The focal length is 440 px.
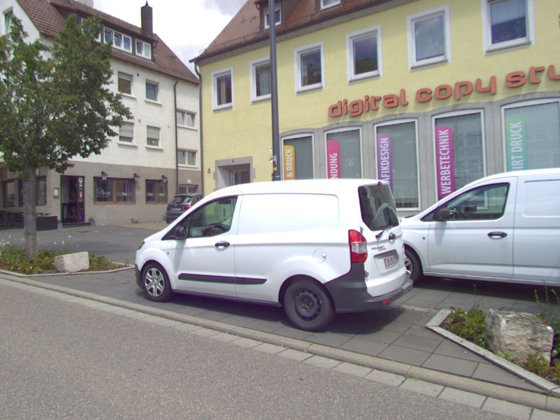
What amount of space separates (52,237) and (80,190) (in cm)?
484

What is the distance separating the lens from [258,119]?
17272 millimetres

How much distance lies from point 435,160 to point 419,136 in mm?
860

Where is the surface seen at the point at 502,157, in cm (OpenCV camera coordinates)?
(605, -142, 1300)

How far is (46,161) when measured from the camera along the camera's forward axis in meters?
9.70

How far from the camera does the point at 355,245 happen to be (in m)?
4.87

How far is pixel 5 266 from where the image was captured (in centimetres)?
905

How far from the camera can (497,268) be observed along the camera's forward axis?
6645 millimetres

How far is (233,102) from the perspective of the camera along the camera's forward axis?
1789 centimetres

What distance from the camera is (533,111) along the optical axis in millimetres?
12660

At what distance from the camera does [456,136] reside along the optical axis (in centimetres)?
1372

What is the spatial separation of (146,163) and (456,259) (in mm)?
20445

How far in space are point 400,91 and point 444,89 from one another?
1.29m

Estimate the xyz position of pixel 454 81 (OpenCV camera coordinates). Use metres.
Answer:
(5.06, -3.66, 13.58)

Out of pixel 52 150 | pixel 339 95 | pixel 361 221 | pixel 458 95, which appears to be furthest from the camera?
pixel 339 95

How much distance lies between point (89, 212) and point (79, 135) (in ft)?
40.4

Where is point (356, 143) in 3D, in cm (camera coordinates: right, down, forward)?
(254, -220, 1534)

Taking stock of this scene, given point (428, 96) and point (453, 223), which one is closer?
point (453, 223)

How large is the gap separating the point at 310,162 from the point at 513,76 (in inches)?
257

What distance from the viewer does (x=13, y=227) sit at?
21.0 meters

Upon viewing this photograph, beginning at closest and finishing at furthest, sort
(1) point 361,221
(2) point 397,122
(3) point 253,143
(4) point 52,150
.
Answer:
(1) point 361,221, (4) point 52,150, (2) point 397,122, (3) point 253,143

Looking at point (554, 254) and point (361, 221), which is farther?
point (554, 254)

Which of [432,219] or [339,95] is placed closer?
[432,219]
